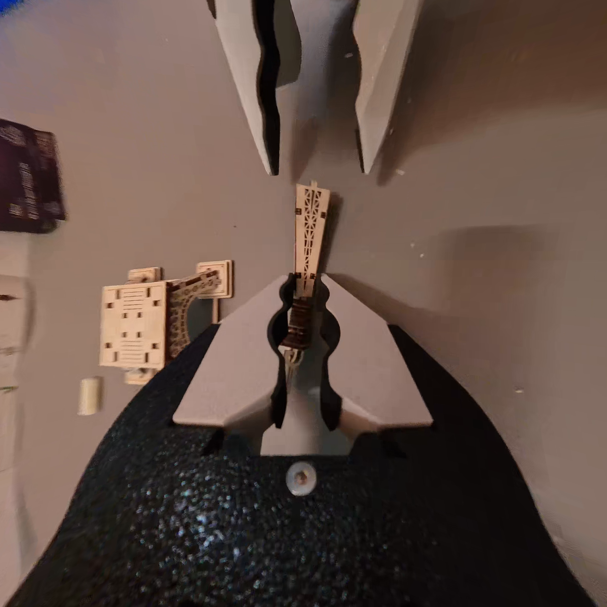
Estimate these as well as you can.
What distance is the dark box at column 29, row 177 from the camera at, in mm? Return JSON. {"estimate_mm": 212}
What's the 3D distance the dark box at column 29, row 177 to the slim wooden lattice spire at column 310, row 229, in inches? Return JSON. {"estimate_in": 9.9}
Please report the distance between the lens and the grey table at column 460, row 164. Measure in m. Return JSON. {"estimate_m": 0.139}
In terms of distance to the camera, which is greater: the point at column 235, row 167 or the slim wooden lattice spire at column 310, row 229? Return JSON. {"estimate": "point at column 235, row 167"}
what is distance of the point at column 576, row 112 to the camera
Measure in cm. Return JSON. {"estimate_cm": 12.6}
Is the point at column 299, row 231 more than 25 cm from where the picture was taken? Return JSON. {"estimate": false}
